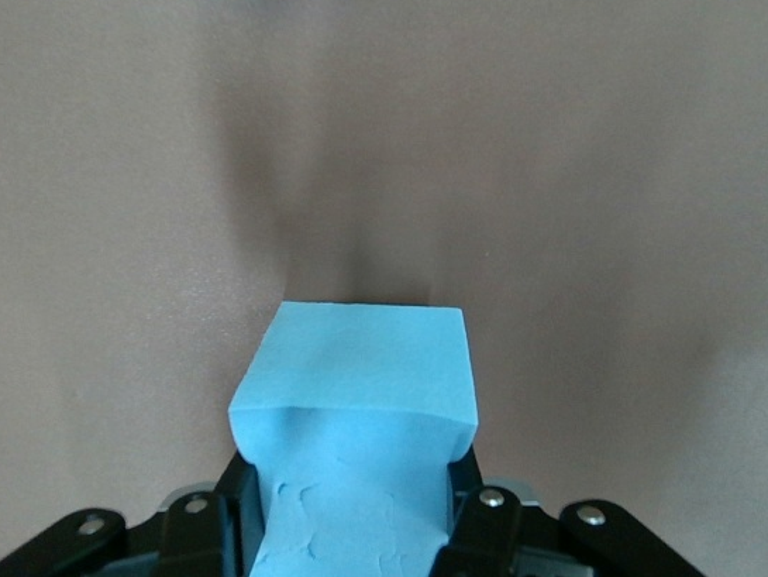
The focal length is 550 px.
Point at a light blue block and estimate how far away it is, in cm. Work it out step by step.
Location: (354, 411)
Edges: (237, 445), (468, 445)
Size in the image = 468 − 237 = 231 px
Actual size ≈ 5.3 cm
Depth = focal length × actual size / size in the image = 550 × 5.3 / 231 = 12.6 cm
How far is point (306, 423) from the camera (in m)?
0.123
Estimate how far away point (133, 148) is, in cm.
15.5
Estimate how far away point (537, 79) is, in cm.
15.8
